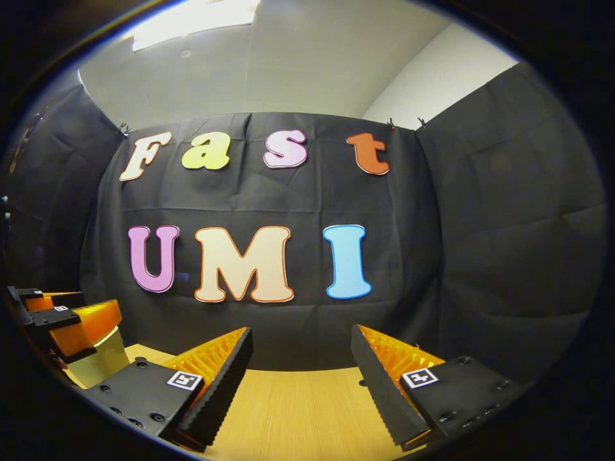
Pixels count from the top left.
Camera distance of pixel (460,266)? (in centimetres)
The estimated depth of pixel (460,266) from the camera is 65.4 centimetres.
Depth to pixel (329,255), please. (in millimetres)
Pixel (329,255) has a depth from the camera of 721 millimetres.
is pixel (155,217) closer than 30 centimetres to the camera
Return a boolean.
False
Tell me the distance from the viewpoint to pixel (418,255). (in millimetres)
From the lens, pixel (418,255) is about 751 millimetres away.
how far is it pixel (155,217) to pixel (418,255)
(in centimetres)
The direct distance between pixel (155,217) and pixel (418,255) works out to 110.5 centimetres.
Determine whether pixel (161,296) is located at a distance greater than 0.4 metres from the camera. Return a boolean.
True
